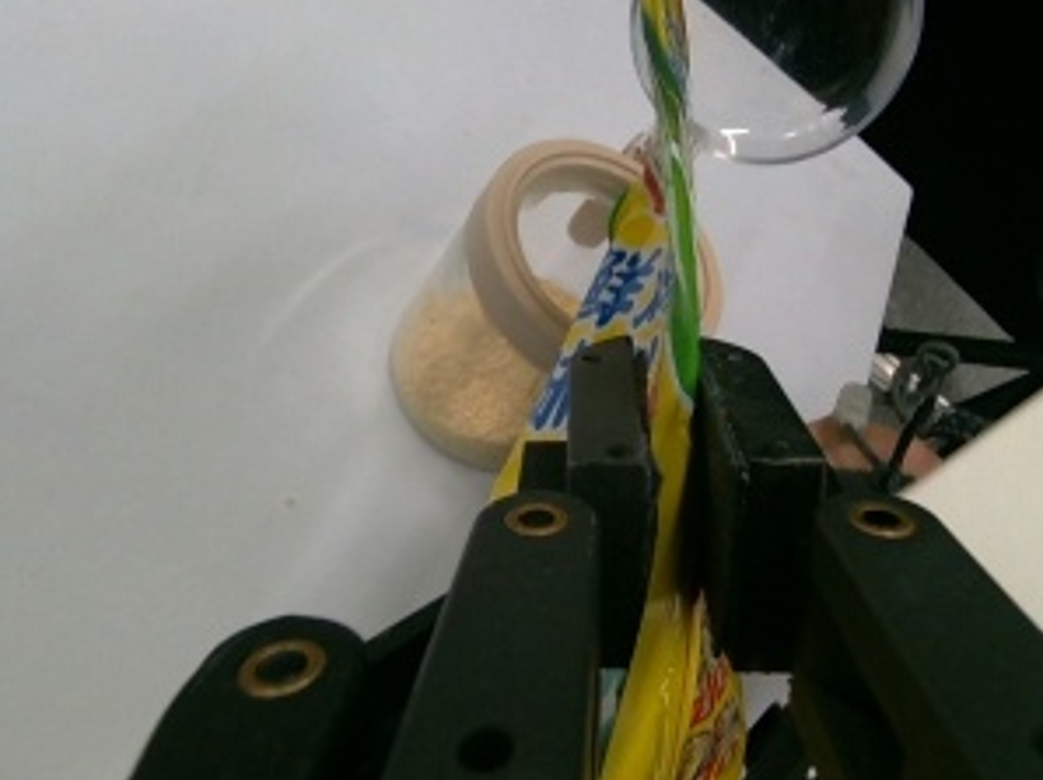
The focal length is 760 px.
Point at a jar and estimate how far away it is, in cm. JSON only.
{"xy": [488, 313], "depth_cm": 21.3}
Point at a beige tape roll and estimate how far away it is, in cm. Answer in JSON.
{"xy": [586, 169], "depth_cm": 23.6}
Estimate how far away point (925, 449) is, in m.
0.236
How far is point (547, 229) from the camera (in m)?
0.329
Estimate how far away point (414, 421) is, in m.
0.271
